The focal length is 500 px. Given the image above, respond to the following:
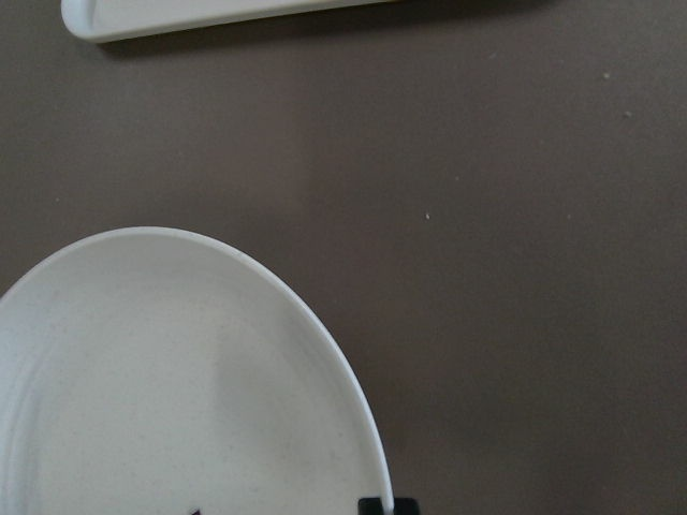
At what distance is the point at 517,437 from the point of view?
18.6 cm

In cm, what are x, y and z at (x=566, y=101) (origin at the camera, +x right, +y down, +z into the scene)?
(9.0, -6.3, 20.1)

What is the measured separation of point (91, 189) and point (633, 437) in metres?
0.293

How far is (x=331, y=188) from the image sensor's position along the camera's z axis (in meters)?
0.233

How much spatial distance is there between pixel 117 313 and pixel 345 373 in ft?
0.335

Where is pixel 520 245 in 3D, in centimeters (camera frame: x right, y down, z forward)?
(7.0, -0.4, 19.8)

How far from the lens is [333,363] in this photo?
0.587 feet

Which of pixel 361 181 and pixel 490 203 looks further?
pixel 361 181

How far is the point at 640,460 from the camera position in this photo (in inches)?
6.75

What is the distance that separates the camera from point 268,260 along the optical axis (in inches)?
9.38

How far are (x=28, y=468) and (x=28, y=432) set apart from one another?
0.63 inches

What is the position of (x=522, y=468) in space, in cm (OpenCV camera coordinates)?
(6.6, 7.9, 18.4)

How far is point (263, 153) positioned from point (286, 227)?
4.2 centimetres

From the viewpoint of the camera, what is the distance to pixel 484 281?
201 mm

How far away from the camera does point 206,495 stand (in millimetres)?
196

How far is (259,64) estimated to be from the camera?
0.853 ft

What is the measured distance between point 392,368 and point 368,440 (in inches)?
1.68

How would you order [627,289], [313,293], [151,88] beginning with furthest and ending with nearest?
1. [151,88]
2. [313,293]
3. [627,289]

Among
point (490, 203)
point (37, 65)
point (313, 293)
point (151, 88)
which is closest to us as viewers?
point (490, 203)

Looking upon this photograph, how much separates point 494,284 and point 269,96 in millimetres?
147

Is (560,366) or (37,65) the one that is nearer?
(560,366)

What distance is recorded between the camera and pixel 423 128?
221mm

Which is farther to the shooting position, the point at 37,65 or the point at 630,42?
the point at 37,65
